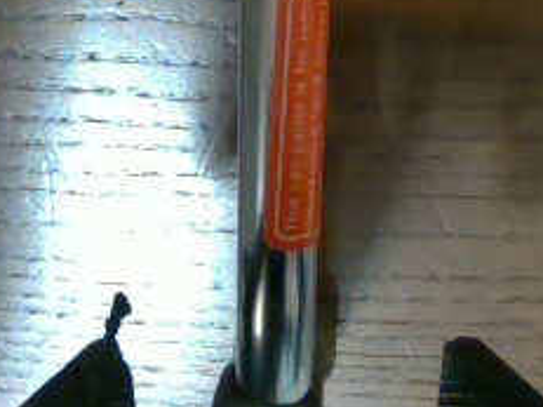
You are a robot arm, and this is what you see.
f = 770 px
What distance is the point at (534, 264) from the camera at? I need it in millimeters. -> 123 millimeters or so.
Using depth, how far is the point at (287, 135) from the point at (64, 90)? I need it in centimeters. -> About 4.6 centimeters.
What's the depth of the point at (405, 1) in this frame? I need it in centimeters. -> Close to 10.3 centimeters.
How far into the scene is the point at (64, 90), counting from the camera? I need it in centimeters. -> Looks like 11.3 centimeters.
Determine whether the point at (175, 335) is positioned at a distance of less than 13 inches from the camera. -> Yep.
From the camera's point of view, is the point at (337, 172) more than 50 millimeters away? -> Yep.
